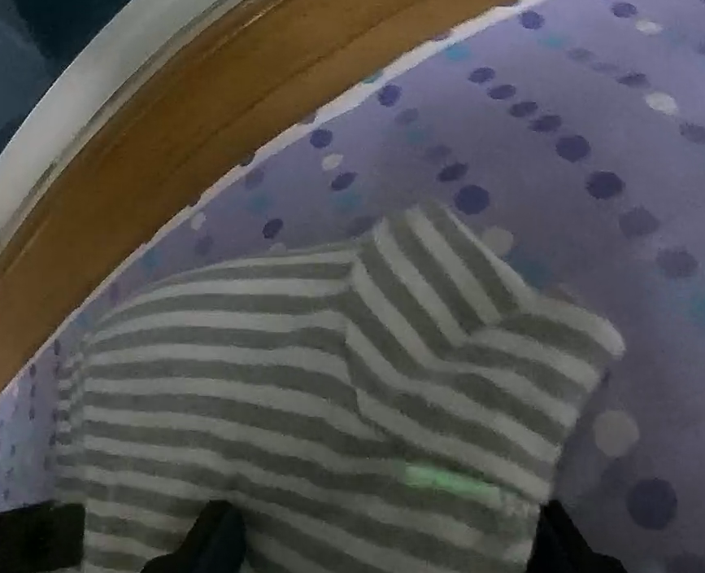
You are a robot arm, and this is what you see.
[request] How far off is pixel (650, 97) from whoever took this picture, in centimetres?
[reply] ~13.2 centimetres
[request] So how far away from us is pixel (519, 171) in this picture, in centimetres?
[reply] ~15.0 centimetres
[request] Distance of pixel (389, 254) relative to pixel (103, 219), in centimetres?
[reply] ~22.2 centimetres
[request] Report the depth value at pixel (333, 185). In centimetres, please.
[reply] ~20.8 centimetres
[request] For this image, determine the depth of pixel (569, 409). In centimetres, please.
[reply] ~9.7 centimetres
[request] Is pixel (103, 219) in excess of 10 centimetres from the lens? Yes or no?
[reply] Yes
